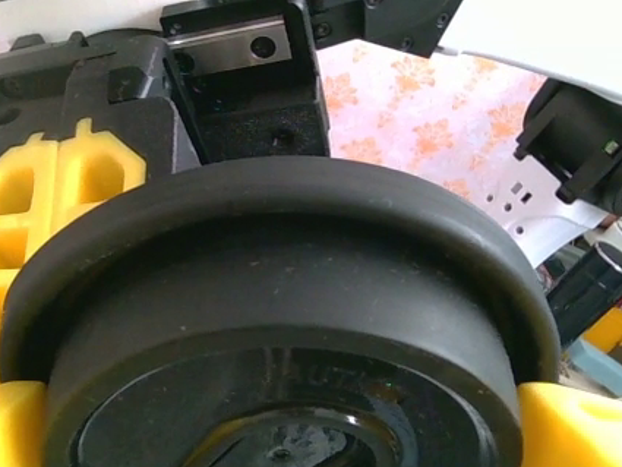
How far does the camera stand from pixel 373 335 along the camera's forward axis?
67mm

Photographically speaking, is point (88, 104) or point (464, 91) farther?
point (464, 91)

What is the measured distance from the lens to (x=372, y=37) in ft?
0.690

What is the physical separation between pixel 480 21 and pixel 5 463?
0.785 feet

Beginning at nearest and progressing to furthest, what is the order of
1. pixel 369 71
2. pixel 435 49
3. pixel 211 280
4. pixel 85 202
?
pixel 211 280, pixel 85 202, pixel 435 49, pixel 369 71

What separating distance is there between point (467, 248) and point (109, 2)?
4.09 inches

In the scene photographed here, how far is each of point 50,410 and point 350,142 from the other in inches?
27.05

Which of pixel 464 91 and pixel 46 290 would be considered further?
pixel 464 91

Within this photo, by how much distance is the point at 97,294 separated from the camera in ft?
0.252

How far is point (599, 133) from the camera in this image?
374 mm

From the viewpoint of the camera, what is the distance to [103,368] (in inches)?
2.70

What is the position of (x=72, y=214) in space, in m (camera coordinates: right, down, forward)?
(-0.044, -0.003, 0.103)

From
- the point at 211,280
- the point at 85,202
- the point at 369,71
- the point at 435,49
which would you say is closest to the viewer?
the point at 211,280

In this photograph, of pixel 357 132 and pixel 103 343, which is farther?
pixel 357 132

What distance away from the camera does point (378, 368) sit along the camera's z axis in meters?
0.077

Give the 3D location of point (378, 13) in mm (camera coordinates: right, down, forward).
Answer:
(24, -79, 203)

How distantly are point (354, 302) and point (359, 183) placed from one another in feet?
0.048

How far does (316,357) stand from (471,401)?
0.066ft

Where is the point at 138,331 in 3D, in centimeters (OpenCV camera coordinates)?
(-2.1, 1.2, 6.8)

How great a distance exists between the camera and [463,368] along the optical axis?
71 millimetres

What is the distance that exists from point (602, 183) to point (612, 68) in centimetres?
9.7

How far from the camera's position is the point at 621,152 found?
36.6 centimetres

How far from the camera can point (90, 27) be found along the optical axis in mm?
135
